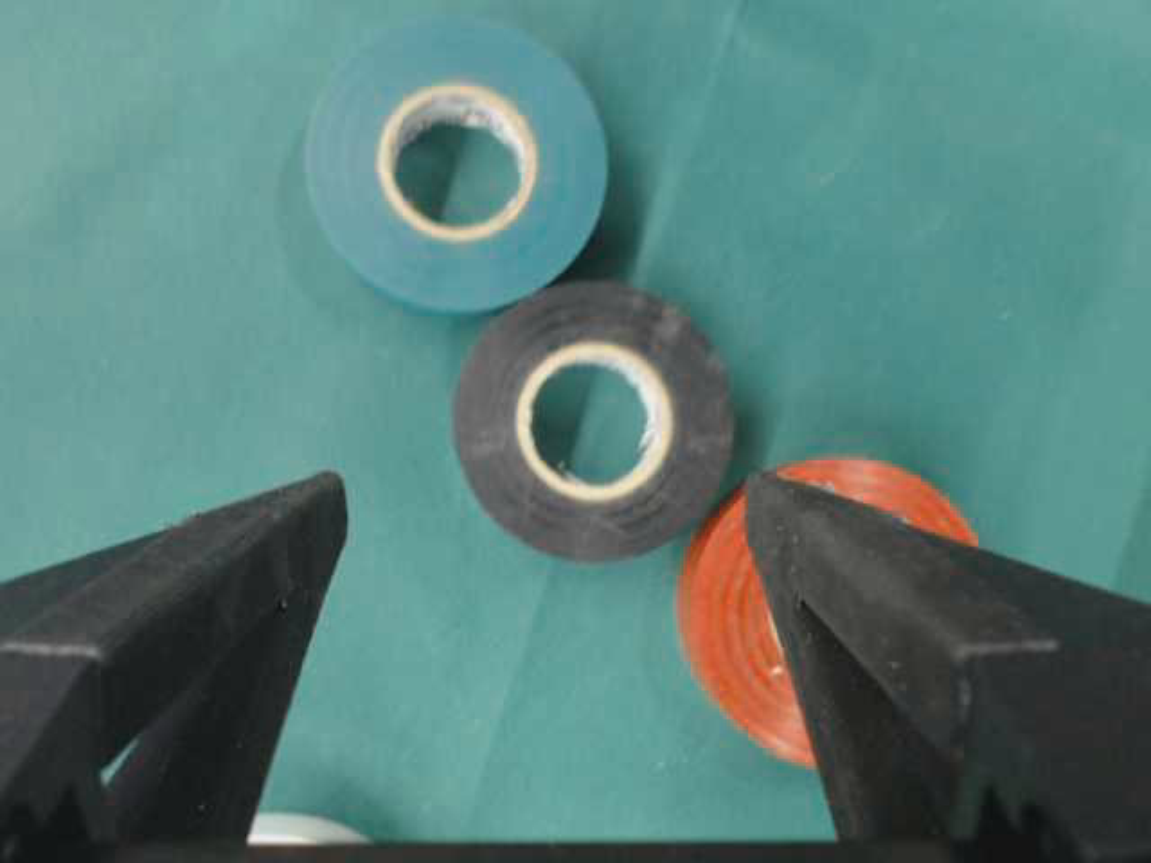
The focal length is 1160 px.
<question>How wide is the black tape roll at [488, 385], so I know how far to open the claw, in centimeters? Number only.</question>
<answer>6.4</answer>
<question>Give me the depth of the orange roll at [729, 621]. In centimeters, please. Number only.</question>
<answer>26.8</answer>
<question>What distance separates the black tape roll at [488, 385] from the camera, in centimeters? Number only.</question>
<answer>26.5</answer>
